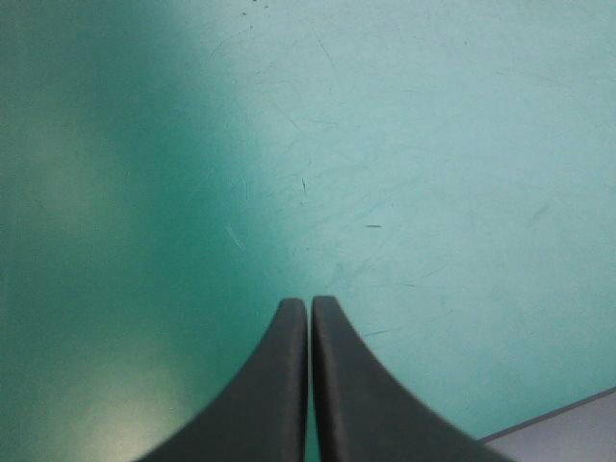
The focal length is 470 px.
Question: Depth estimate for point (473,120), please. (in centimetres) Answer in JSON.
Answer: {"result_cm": 30.6}

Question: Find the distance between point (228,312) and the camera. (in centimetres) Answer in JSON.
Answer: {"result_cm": 28.0}

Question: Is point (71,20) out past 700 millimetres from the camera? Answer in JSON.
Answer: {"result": false}

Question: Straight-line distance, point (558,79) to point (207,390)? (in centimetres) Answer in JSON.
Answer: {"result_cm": 29.0}

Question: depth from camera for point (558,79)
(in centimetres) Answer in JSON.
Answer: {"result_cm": 31.1}

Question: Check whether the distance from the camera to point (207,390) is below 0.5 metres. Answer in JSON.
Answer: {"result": true}

